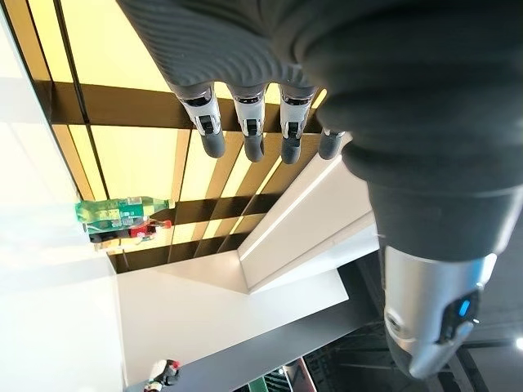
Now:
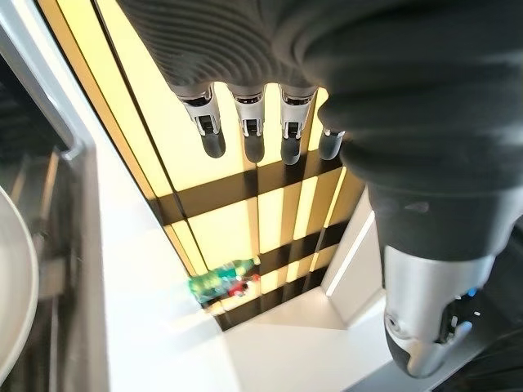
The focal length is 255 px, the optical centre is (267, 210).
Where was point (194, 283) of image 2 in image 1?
[84, 209]
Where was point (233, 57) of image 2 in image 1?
on the gripper
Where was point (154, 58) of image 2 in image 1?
on the gripper
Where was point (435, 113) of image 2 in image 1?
on the gripper
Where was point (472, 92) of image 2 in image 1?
on the gripper
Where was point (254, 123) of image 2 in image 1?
on the gripper
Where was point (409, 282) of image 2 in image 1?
on the gripper
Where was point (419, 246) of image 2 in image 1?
on the gripper
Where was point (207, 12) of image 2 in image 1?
on the gripper
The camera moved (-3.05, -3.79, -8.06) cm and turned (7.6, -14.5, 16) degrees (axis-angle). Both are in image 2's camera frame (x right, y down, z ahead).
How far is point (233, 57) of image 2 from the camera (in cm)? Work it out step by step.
Match in image 1: it moves with the camera, so can't triangulate
Depth by eye ~ 7.7 cm
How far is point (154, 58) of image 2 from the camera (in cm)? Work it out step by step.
Match in image 1: it moves with the camera, so can't triangulate
Depth by eye ~ 8.5 cm
